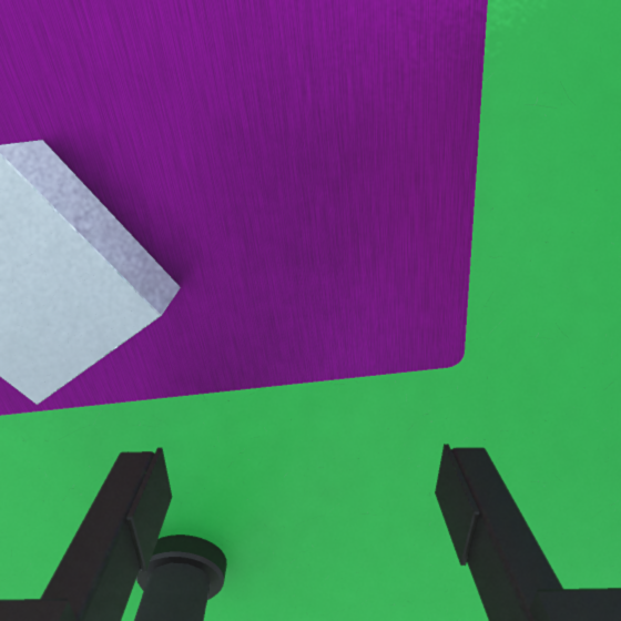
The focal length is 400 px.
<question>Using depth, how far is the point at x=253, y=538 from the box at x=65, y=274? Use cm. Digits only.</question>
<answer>32.5</answer>
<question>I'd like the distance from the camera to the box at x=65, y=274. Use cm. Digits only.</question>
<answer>23.6</answer>
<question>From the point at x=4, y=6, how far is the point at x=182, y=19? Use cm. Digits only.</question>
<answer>9.4</answer>
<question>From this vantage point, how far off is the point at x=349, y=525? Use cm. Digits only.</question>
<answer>41.2</answer>
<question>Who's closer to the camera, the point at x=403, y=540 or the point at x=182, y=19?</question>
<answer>point at x=182, y=19</answer>
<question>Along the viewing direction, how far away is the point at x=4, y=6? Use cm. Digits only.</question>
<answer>21.6</answer>
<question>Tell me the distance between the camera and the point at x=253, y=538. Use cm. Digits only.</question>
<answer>41.8</answer>
